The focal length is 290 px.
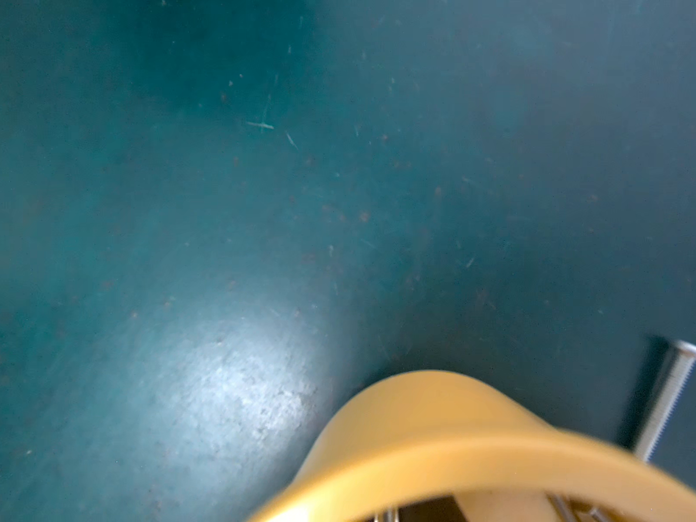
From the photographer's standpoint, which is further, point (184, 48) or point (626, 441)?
point (184, 48)

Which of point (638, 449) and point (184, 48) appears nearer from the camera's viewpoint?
point (638, 449)

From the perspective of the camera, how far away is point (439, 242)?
0.333ft

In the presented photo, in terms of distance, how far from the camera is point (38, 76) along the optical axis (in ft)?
0.396

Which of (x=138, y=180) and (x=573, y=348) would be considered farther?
(x=138, y=180)

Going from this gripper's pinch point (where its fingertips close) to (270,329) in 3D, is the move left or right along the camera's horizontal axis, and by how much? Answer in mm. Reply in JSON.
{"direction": "left", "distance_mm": 37}

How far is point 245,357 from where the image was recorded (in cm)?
10.8

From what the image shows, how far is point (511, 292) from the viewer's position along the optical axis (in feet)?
0.320

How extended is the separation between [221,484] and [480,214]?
0.126 metres

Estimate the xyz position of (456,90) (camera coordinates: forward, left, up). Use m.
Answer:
(0.103, -0.040, 0.058)

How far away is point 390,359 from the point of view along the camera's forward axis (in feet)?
0.333

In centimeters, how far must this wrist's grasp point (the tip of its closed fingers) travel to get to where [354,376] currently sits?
1.6

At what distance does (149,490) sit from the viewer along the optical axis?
11.0cm

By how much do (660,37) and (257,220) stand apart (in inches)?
6.35

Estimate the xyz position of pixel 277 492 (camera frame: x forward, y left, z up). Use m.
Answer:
(0.104, 0.023, -0.074)

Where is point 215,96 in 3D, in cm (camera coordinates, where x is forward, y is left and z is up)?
(11.3, 4.8, 5.7)

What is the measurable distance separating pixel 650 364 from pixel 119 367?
0.608 feet

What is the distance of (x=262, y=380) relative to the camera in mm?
107

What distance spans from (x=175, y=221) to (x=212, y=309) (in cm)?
3.3

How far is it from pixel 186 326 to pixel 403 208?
8.7cm

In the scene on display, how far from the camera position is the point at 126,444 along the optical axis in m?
0.111

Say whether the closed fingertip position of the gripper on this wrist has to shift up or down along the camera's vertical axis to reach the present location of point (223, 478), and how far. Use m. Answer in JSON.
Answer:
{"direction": "down", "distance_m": 0.021}

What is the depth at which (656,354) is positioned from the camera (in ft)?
0.298

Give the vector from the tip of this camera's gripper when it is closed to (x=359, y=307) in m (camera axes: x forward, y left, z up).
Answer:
(0.008, 0.006, 0.034)
